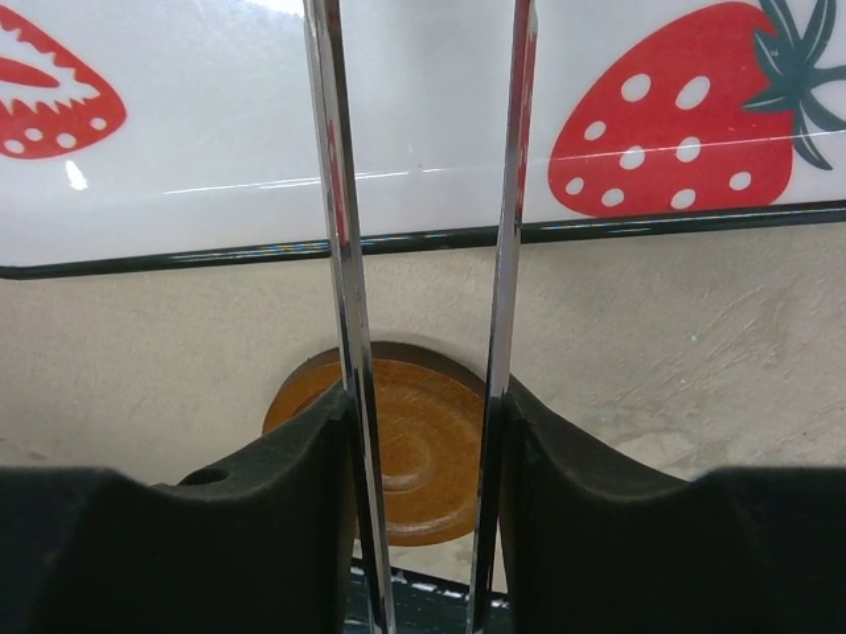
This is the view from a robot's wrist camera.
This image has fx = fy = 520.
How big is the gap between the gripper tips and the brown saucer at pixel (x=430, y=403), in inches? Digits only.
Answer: 2.3
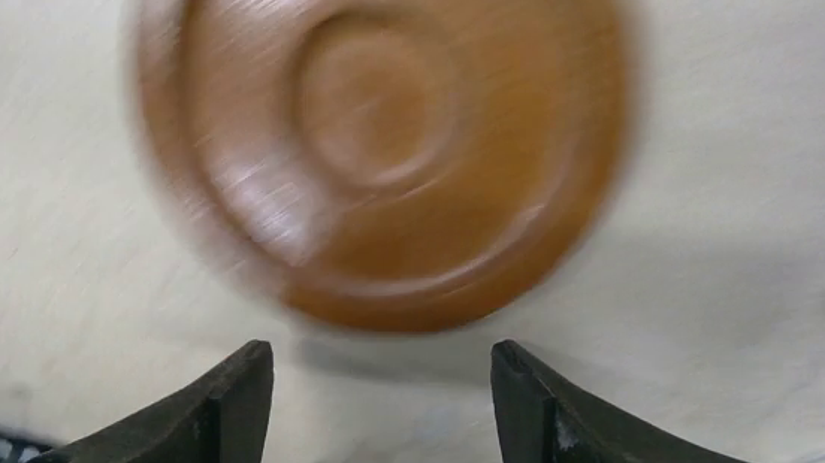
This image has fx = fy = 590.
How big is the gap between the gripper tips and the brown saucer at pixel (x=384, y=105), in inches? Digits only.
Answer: 2.4
